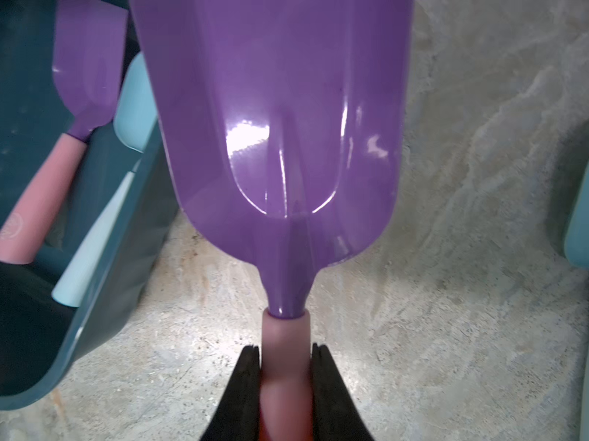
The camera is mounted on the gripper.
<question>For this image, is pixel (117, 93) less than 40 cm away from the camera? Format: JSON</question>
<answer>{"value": true}</answer>
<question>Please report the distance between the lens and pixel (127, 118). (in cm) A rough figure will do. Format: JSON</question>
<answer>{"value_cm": 18}</answer>
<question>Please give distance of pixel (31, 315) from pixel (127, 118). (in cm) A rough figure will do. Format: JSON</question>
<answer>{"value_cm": 16}</answer>
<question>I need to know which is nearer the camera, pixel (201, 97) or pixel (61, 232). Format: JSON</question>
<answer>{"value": "pixel (201, 97)"}</answer>
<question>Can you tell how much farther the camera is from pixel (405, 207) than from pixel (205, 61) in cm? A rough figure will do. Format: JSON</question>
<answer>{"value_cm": 10}</answer>
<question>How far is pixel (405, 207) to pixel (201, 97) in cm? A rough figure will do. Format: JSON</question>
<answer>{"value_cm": 15}</answer>
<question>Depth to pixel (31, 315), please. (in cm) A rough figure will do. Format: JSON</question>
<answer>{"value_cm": 18}</answer>
